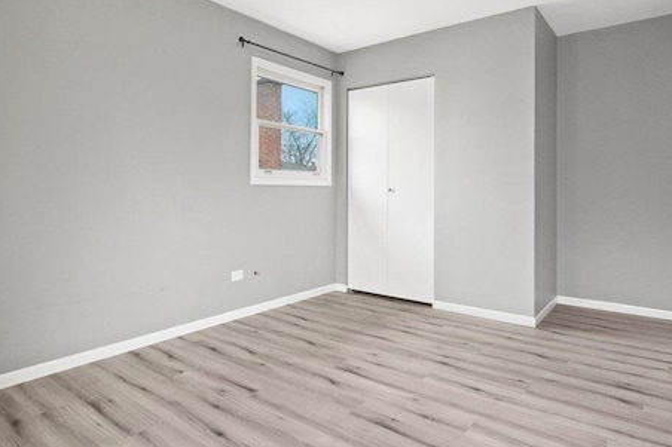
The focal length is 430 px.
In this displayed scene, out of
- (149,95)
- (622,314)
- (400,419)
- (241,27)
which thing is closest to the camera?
(400,419)

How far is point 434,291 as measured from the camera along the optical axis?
4.37 m

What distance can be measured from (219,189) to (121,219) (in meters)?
0.90

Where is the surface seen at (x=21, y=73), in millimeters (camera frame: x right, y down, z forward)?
(-1810, -865, 2251)

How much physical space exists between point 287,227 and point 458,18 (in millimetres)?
2470

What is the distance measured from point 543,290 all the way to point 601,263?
77 cm

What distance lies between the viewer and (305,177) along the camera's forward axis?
178 inches

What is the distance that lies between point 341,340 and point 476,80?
8.54ft

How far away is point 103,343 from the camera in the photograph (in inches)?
108

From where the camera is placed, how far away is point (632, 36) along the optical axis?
168 inches

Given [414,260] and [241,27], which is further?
[414,260]

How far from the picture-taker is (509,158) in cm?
395

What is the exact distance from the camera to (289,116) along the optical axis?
171 inches

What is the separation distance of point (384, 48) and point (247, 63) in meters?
1.61

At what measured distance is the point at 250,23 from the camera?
3.73m

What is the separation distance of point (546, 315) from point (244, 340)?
9.09ft

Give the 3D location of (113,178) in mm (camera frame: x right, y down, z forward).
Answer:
(-1501, -301, 2739)

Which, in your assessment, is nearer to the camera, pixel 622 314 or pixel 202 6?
pixel 202 6

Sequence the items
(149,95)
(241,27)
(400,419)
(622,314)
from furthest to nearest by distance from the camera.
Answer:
1. (622,314)
2. (241,27)
3. (149,95)
4. (400,419)

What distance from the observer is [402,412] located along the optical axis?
2271mm

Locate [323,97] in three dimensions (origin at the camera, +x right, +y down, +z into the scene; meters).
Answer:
(-0.16, -1.41, 4.78)

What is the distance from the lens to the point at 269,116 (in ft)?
13.4
